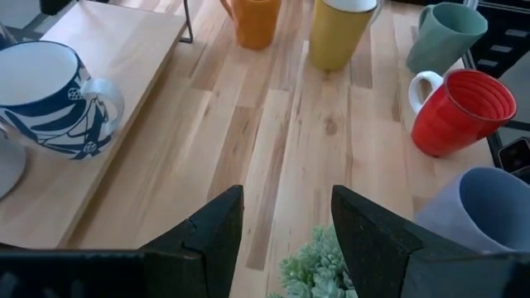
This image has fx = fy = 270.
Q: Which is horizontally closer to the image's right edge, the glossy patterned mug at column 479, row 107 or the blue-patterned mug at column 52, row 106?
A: the glossy patterned mug
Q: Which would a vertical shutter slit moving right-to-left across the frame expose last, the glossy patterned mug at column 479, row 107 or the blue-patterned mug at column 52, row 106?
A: the blue-patterned mug
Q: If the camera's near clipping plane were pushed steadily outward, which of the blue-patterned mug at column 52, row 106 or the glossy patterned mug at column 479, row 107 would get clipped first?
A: the blue-patterned mug
